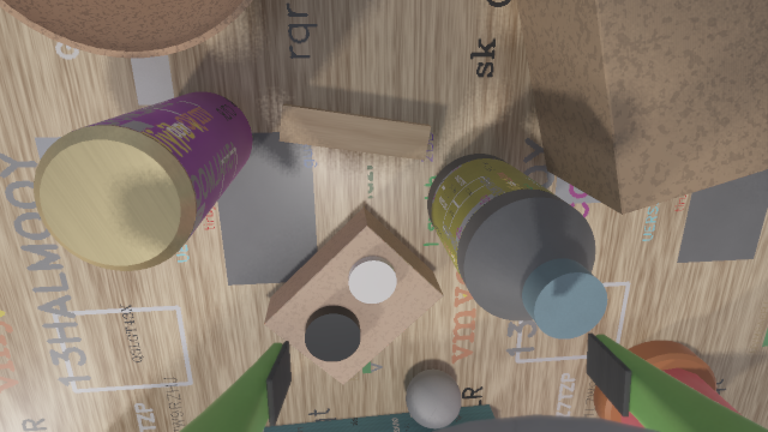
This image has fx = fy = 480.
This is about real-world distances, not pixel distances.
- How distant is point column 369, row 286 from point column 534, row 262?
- 11.4 cm
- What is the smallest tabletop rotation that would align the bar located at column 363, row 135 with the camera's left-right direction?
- 9 degrees
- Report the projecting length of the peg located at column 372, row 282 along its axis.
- 0.6 cm
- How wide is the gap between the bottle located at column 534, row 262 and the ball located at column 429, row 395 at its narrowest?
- 9.1 cm
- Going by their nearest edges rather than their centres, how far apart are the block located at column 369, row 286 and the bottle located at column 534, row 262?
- 2.2 cm
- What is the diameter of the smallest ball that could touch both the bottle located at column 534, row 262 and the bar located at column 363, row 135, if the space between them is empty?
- 1.5 cm
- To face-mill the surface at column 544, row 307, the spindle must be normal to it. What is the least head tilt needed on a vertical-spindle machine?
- 0 degrees
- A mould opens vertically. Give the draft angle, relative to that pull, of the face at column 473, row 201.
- 0 degrees
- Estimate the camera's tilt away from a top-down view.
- 20 degrees
